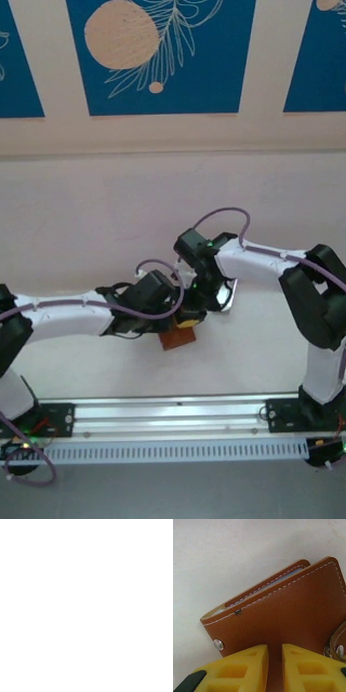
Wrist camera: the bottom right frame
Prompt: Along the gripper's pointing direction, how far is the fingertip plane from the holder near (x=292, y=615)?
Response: ~9mm

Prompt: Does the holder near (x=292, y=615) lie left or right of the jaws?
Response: right

